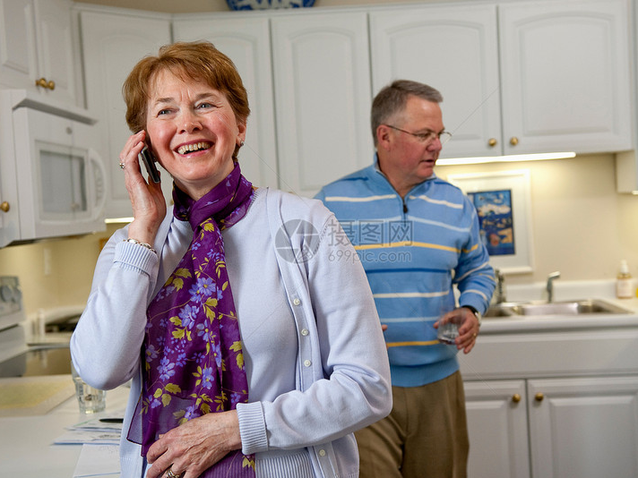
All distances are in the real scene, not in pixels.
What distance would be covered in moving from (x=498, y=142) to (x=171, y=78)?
1.91 meters

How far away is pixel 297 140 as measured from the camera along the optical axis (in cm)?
270

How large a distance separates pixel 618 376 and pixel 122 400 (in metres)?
1.74

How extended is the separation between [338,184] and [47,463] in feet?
3.27

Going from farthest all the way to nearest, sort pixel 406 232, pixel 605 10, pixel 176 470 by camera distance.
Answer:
pixel 605 10 > pixel 406 232 > pixel 176 470

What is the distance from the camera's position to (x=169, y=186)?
49.7 inches

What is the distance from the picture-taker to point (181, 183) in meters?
1.03

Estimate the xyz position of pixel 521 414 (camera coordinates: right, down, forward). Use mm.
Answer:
(742, 644, 2367)

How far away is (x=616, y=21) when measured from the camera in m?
2.56

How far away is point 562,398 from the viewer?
2363 millimetres

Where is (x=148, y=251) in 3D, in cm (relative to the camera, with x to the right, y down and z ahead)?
(-24, 2, 94)

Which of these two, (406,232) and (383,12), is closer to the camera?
(406,232)

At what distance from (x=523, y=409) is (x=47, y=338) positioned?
1.82 meters

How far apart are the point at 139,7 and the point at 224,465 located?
8.47 ft

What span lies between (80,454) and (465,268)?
1.10 m

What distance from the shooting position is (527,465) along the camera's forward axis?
2.37 meters

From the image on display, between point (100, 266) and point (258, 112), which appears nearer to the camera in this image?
point (100, 266)

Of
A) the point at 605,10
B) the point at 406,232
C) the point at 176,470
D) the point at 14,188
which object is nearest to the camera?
the point at 176,470

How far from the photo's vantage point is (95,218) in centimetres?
254

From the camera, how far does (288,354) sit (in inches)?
37.3

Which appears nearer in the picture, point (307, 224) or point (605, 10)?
point (307, 224)

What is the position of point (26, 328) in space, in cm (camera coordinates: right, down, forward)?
(-114, 35, 260)

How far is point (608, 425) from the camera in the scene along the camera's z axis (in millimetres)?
2341
